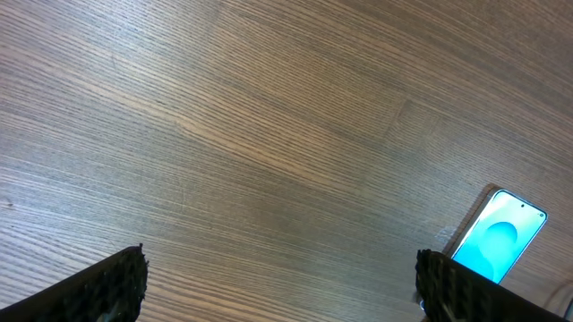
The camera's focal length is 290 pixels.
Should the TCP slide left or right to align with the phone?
right
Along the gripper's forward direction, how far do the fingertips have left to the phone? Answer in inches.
6.2 inches
